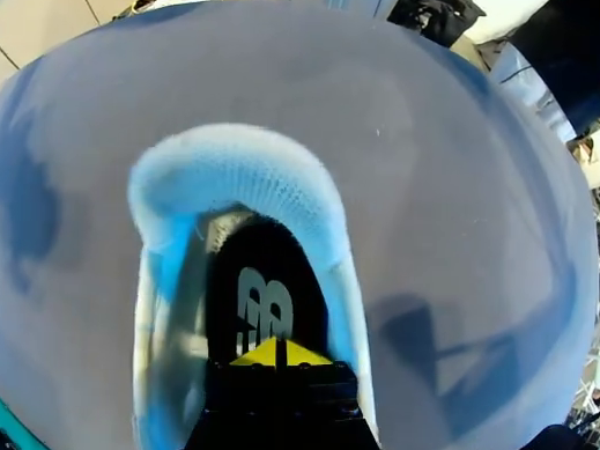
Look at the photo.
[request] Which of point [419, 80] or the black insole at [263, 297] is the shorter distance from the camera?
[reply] the black insole at [263, 297]
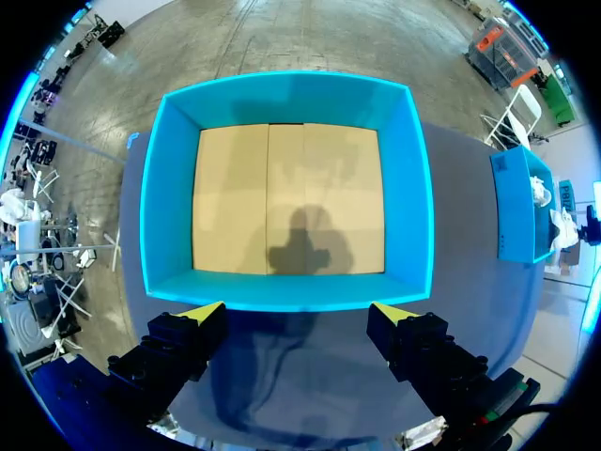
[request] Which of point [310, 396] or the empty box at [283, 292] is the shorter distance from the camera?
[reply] the empty box at [283, 292]
